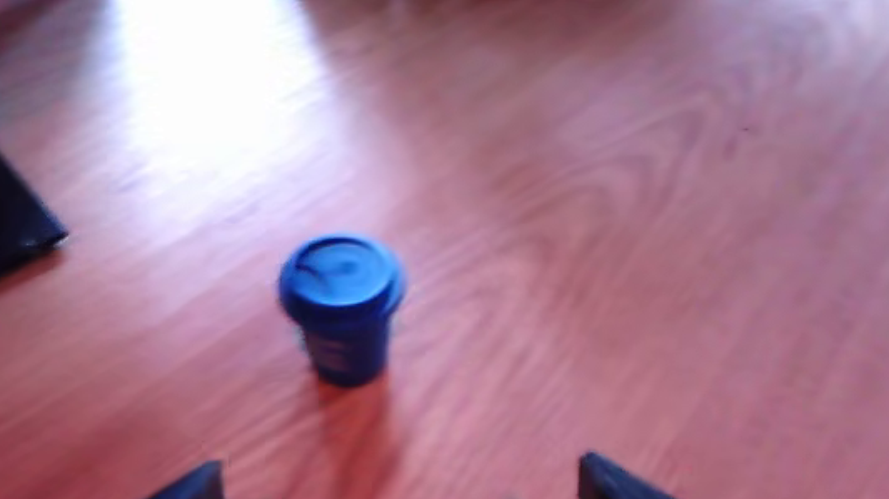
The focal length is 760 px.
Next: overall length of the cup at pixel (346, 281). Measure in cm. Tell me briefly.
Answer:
About 4.5 centimetres.
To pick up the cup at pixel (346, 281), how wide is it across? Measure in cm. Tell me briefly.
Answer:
That'd be about 3.2 centimetres.
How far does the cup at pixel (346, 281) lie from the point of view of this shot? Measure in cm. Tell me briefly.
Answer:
The depth is 21.0 centimetres.
